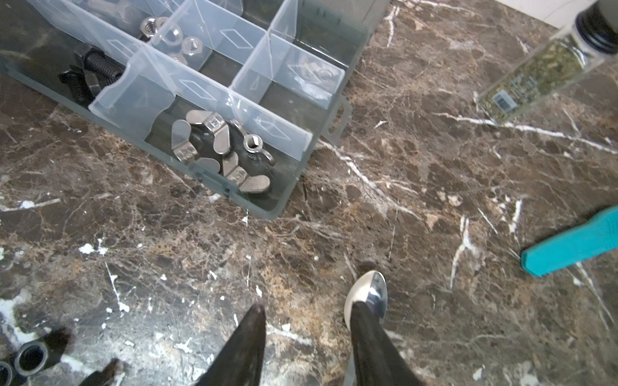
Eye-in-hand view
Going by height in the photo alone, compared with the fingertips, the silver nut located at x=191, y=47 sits higher.
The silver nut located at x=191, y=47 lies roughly 24.0 cm from the fingertips.
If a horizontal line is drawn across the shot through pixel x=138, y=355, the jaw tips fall above it.
